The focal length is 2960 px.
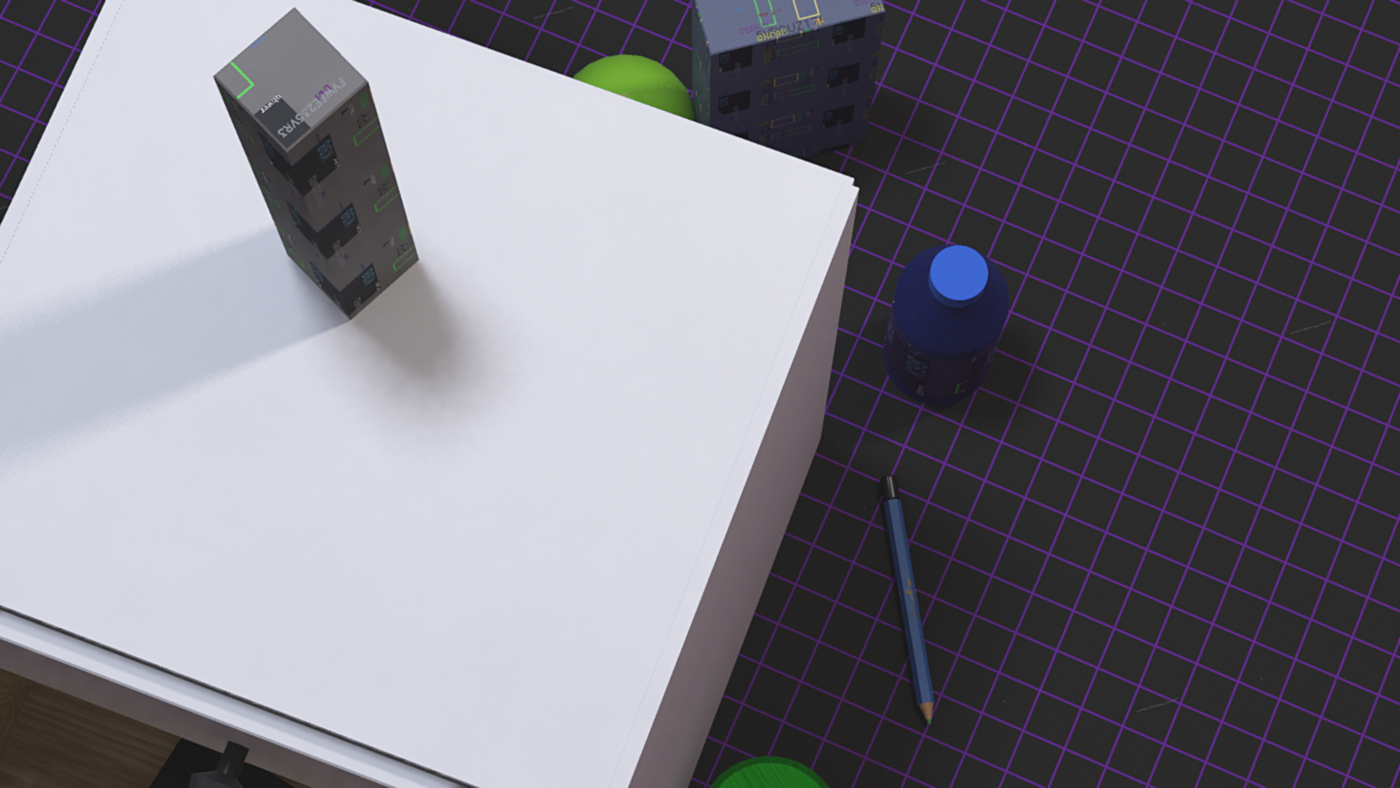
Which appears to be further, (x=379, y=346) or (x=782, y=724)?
(x=782, y=724)

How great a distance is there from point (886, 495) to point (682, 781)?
212 millimetres

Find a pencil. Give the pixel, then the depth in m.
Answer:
[907,595], 1.638 m

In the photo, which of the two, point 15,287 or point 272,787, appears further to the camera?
point 272,787

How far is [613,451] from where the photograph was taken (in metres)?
1.241

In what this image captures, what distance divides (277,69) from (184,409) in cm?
22.5

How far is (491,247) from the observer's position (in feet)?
4.154

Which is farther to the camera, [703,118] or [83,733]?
[703,118]

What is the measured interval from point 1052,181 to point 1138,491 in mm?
190

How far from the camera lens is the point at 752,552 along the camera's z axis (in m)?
1.444

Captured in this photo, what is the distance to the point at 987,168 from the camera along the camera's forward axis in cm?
171.6

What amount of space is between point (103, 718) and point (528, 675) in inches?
13.90

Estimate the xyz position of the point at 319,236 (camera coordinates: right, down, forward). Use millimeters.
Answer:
(-148, -61, 1151)

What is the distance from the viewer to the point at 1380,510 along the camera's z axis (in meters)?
1.661

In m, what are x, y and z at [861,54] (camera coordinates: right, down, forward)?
(0.086, -0.182, 1.585)

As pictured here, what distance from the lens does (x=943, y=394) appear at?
1655 mm

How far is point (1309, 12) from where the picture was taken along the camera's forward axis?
174.3 centimetres

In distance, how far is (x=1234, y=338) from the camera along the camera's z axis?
168.8 centimetres

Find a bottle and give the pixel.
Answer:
(945, 324)
